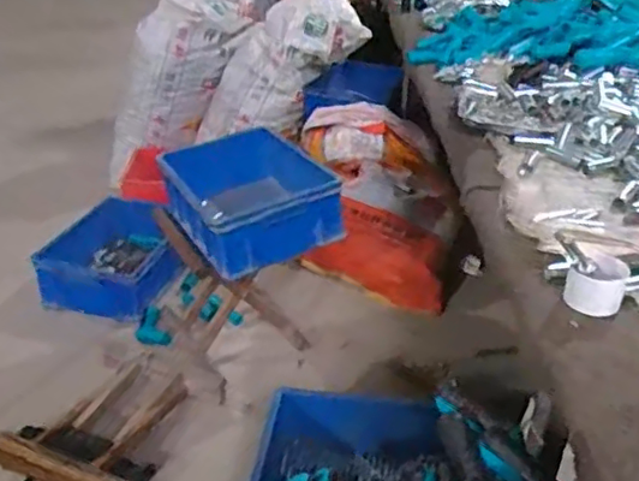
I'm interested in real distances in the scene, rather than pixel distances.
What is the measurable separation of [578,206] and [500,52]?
2.256ft

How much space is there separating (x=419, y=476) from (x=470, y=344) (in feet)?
2.659

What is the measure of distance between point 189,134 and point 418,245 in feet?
3.043

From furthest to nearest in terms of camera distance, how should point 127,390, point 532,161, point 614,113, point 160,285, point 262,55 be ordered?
point 262,55 > point 160,285 > point 127,390 > point 614,113 > point 532,161

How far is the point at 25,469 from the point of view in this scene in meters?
1.230

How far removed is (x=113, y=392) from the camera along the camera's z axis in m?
1.422

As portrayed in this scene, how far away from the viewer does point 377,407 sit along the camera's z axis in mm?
1289

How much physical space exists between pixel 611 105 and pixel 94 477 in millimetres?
1174

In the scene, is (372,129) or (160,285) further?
(372,129)

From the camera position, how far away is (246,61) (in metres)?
2.103

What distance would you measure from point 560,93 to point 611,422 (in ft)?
2.913

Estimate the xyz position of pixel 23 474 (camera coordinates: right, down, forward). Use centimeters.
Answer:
(-54.0, 42.6, 122.4)

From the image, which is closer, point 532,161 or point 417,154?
point 532,161

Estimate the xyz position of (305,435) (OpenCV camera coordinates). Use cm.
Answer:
(-2.6, 36.4, 124.9)

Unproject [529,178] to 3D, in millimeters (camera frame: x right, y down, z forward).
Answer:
(335, -99, 1071)

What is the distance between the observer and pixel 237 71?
215.9 centimetres

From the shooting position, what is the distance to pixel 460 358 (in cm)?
151.8

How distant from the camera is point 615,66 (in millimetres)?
1349

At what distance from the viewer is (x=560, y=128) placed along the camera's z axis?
48.75 inches

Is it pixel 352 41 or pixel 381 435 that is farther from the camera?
pixel 352 41

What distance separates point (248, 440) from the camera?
4.359 ft

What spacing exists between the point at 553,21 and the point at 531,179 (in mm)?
701

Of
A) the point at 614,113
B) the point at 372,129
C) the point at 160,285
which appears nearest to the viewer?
the point at 614,113
